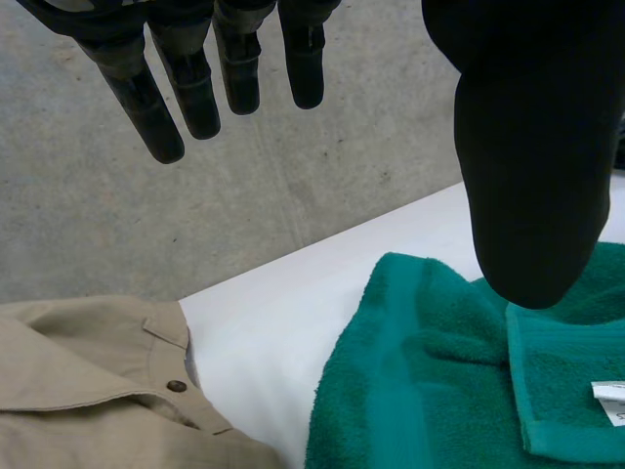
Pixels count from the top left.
The spot at (385,144) is how far from the camera?
=> 30.2 inches
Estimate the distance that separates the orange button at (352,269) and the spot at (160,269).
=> There isn't an orange button in this view.
